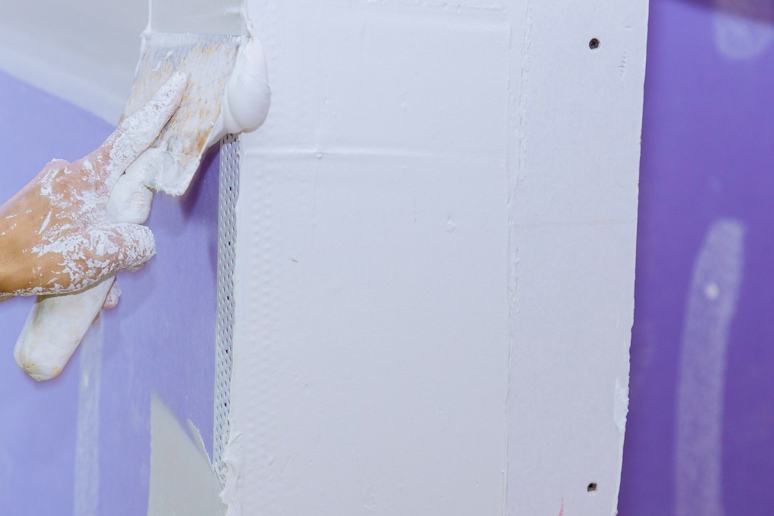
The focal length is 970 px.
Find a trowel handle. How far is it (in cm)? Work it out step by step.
Position in the image: (85, 305)
Endpoints: (30, 375), (157, 150)
Size in the image = √((157 − 30)² + (375 − 150)²) = 258 px
Real size ≈ 15.8 cm
Depth = focal length × real size / size in the image = 970 × 15.8 / 258 = 59.4 cm
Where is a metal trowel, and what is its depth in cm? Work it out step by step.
Position in the image: (167, 160)
Endpoints: (29, 374), (244, 25)
Size in the image = √((244 − 29)² + (374 − 25)²) = 410 px
Real size ≈ 23.4 cm
Depth = focal length × real size / size in the image = 970 × 23.4 / 410 = 55.4 cm
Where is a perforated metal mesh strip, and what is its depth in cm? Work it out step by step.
Position in the image: (224, 302)
Endpoints: (221, 484), (230, 135)
Size in the image = √((230 − 221)² + (484 − 135)²) = 349 px
Real size ≈ 19.7 cm
Depth = focal length × real size / size in the image = 970 × 19.7 / 349 = 54.8 cm
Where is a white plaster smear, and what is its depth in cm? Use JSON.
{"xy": [703, 421], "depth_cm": 66.6}
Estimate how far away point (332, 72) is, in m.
0.54
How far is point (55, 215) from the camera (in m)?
0.54
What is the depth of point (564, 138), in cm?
59.4
